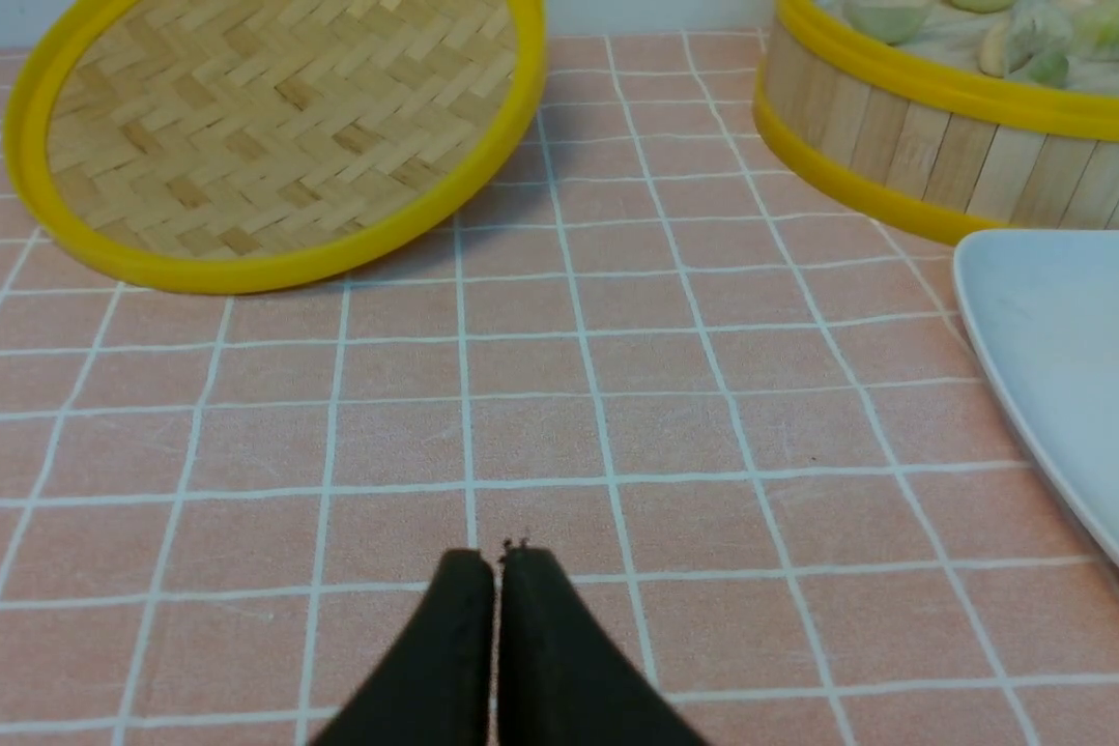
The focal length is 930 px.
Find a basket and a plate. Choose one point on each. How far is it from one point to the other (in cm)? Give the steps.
Basket: at (929, 144), depth ~ 39.8 cm
Plate: at (1053, 352), depth ~ 35.1 cm
Gap across the image ~ 9.3 cm
Depth gap = 39.8 - 35.1 = 4.7 cm
Straight-line distance = sqrt(gap across the image**2 + depth gap**2) = sqrt(9.3**2 + 4.7**2) = 10.4 cm
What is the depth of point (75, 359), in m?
0.360
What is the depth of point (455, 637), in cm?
9.1
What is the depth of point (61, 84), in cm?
45.5
